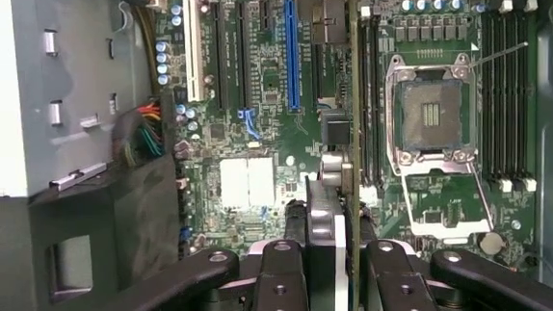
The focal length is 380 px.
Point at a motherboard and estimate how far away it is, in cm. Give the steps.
Location: (446, 38)
Edges: (173, 93), (533, 89)
Size in pixels = √((533 − 173)² + (93 − 89)²) = 360 px
Real size ≈ 30.5 cm
Depth = focal length × real size / size in pixels = 380 × 30.5 / 360 = 32.2 cm
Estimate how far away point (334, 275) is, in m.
0.111
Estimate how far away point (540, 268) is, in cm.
32.3
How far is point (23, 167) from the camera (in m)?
0.181
